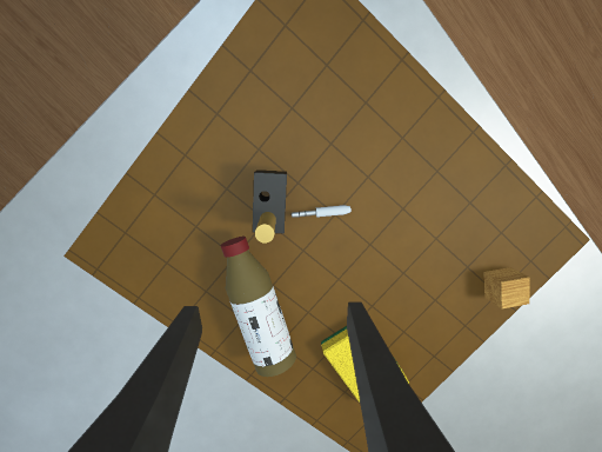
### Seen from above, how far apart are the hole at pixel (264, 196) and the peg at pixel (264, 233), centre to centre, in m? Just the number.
0.025

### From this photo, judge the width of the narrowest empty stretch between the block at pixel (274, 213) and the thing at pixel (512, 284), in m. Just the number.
0.266

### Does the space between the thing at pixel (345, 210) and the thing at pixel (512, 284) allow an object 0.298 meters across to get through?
nope

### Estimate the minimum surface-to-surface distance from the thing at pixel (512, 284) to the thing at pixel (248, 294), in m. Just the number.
0.258

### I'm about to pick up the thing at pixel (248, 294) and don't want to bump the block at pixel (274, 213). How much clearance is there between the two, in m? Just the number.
0.013

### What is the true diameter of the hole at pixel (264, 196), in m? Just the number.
0.012

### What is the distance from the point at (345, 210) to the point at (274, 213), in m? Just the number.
0.088

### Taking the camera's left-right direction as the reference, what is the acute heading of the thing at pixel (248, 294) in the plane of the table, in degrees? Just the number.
74

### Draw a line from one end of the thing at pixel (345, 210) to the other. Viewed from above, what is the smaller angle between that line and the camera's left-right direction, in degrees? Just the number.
5

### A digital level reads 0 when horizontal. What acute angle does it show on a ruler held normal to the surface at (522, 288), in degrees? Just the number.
90

